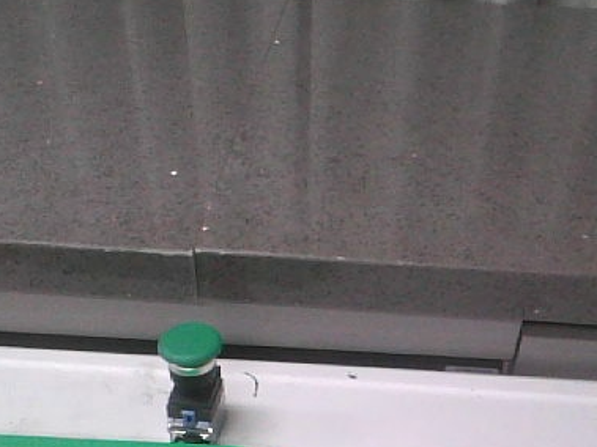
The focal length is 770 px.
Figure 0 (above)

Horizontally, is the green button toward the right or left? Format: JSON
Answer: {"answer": "left"}
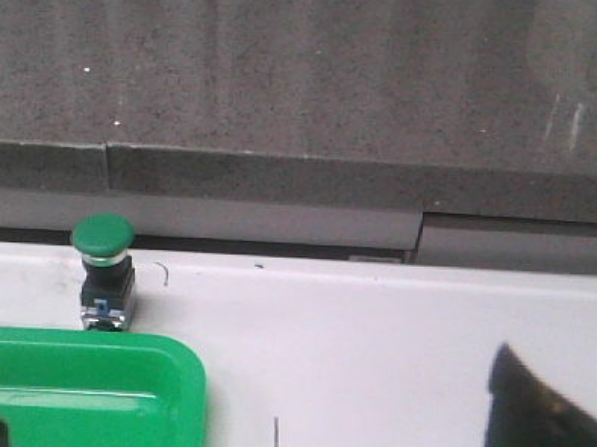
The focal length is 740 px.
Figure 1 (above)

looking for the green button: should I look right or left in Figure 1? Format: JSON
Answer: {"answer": "left"}
